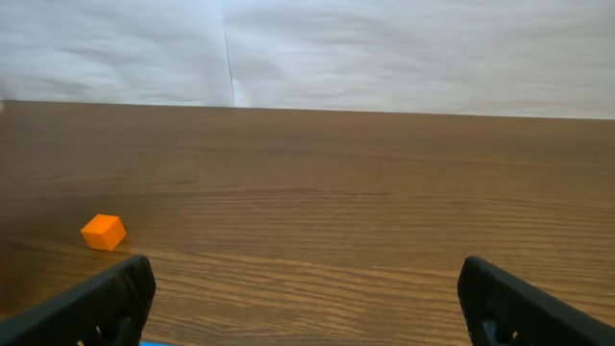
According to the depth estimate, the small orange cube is 322 millimetres from the camera.
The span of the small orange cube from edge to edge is 42 millimetres.
